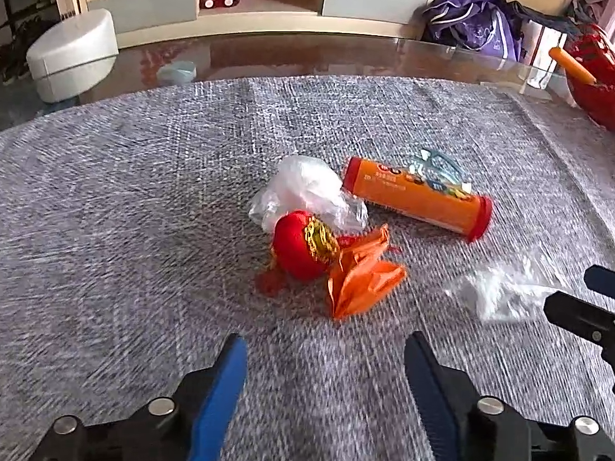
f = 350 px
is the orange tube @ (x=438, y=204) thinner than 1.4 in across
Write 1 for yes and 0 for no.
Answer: 1
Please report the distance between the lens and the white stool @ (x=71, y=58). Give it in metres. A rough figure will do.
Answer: roughly 0.68 m
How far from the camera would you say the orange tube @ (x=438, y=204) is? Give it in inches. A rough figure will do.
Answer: roughly 8 in
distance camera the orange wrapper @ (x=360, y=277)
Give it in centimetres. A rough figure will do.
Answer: roughly 16 cm
